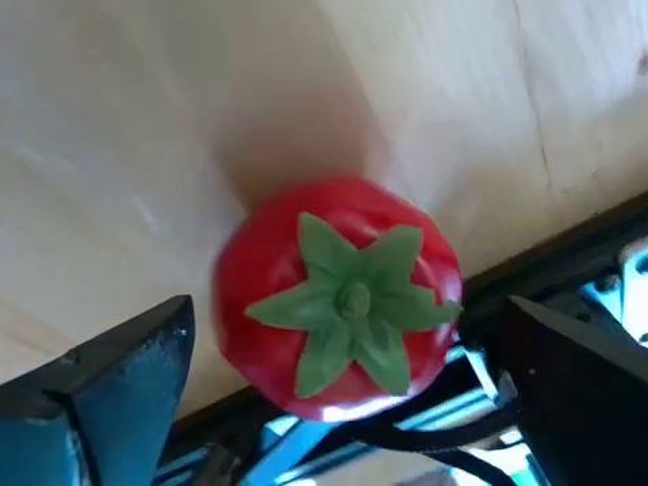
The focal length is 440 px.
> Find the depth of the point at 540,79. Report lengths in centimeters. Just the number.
12.7
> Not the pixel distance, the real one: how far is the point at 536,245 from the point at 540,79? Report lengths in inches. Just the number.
2.7
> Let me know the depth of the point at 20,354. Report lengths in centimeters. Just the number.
16.1
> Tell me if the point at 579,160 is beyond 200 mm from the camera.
no
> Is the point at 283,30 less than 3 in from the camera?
no
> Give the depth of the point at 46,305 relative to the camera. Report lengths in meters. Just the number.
0.148
